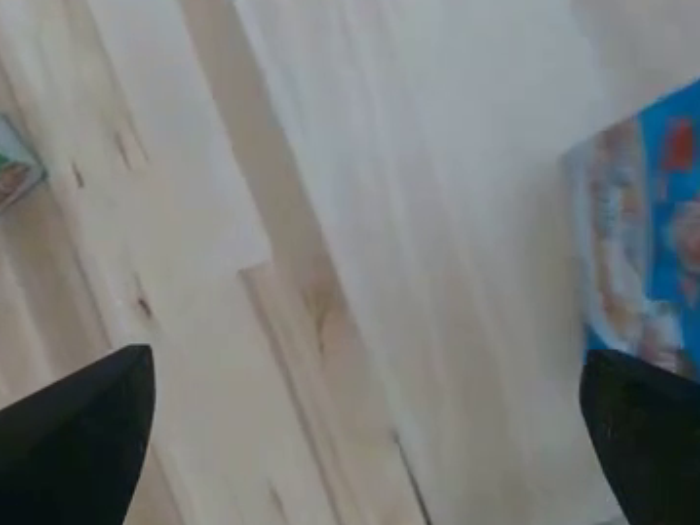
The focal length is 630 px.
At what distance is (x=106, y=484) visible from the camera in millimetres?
85

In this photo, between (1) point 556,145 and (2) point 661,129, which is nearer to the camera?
(2) point 661,129

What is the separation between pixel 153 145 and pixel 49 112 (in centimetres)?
5.8

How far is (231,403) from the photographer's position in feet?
1.067

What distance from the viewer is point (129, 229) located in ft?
1.064

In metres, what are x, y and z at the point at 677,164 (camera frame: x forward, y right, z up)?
(0.128, 0.065, 0.019)

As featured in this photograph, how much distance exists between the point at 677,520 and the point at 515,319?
0.097 metres

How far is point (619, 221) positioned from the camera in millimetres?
154

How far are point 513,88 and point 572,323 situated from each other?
68mm

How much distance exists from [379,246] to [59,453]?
0.118 metres

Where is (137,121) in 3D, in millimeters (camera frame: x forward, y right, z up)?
(325, -111, 73)

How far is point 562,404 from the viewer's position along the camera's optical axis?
0.180m

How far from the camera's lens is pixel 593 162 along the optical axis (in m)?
0.169

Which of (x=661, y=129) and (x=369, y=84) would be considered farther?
(x=369, y=84)

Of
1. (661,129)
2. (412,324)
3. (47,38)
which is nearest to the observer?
(661,129)

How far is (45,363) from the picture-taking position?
0.322 meters

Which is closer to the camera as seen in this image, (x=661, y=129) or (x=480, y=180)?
(x=661, y=129)

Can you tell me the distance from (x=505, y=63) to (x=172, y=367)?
8.94 inches

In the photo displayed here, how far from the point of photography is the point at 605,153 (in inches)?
6.36

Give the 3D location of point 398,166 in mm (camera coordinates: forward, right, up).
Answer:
(179, 13, 27)

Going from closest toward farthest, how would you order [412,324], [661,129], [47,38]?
1. [661,129]
2. [412,324]
3. [47,38]

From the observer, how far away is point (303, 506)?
0.326m

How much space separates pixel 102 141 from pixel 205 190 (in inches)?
2.38
